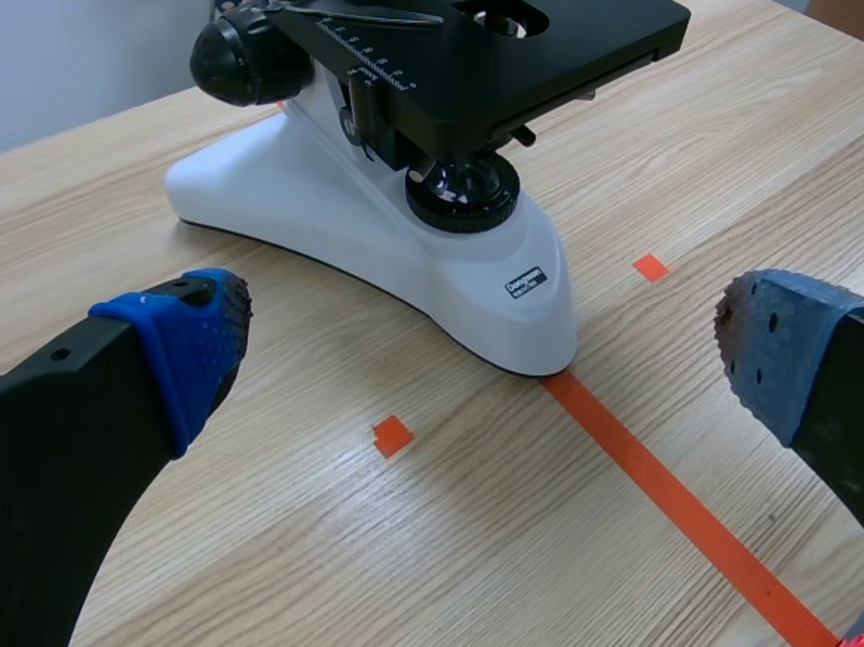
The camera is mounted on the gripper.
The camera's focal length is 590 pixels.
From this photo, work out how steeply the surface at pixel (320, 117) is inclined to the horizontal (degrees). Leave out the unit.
89
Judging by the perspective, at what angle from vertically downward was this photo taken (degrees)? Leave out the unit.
36
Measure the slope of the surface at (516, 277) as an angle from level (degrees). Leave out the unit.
20
